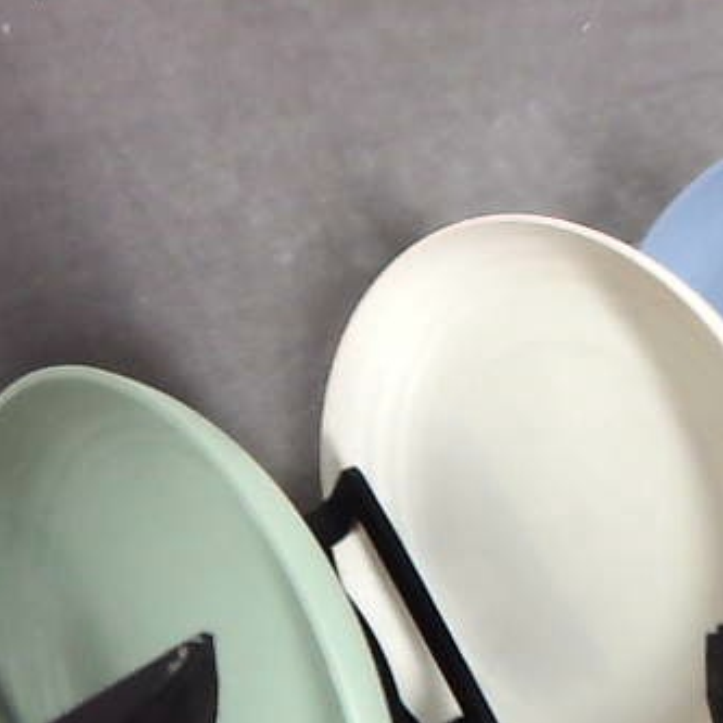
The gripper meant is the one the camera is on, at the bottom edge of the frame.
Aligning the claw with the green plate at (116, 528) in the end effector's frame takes 10.2 cm left and 4.8 cm down.
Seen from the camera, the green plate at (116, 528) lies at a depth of 28.8 cm.
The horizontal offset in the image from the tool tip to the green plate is 10.2 cm left.
